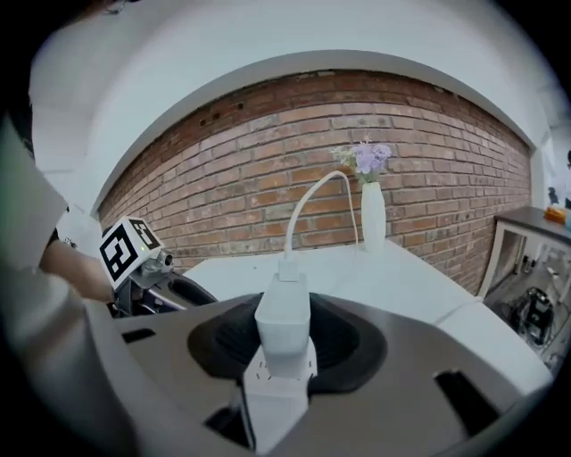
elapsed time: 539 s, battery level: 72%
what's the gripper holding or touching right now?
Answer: a white charger with a cable
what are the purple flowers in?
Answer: the purple flowers are in a tall white vase.
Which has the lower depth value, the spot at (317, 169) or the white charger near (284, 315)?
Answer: the white charger near (284, 315)
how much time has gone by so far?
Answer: 539 seconds have gone by.
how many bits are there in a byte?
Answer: eight
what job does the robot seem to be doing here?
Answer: plugging in or unplugging a charger
